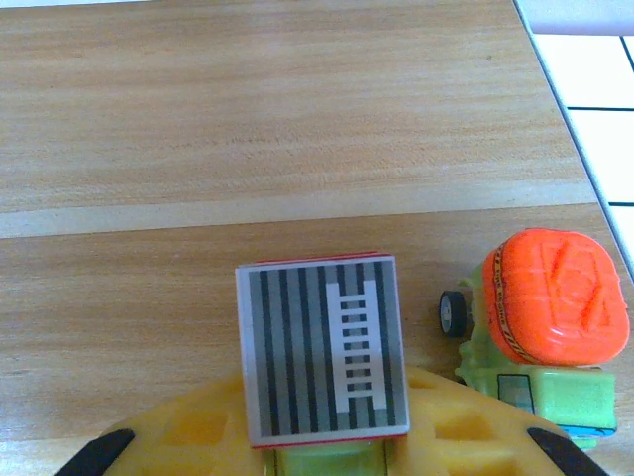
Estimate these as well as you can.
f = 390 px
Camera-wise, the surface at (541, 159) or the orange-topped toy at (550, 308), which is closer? the orange-topped toy at (550, 308)
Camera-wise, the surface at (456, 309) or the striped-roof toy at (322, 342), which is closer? the striped-roof toy at (322, 342)
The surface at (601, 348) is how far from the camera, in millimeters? 78 millimeters
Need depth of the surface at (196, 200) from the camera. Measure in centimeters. 13.3 centimeters
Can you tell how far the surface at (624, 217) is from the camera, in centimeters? 30.9 centimeters
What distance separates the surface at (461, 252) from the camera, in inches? 4.9 inches
